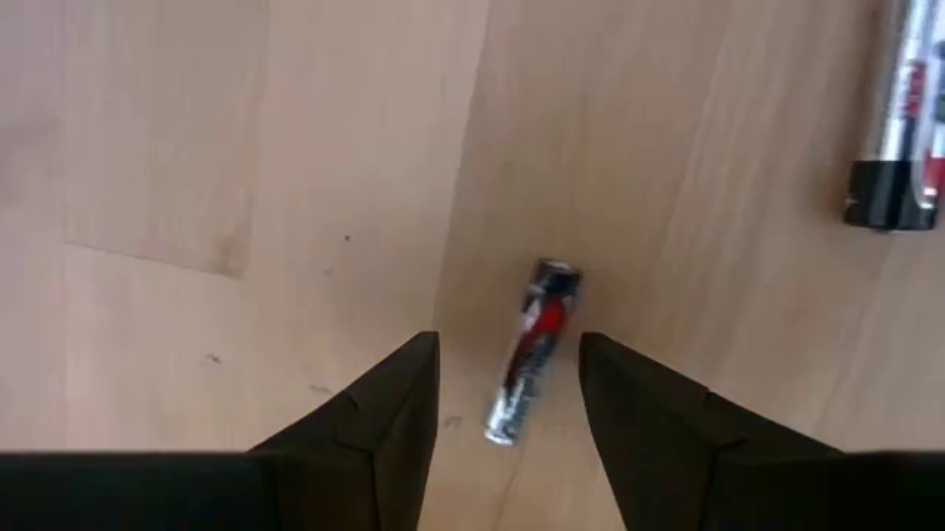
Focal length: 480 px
Prompt: Figure out the distance from the fingertips to the small red-and-silver battery at <533, 332>. Reply in plain English.
Response: The small red-and-silver battery at <533, 332> sits 0.2 inches from the gripper's fingertips.

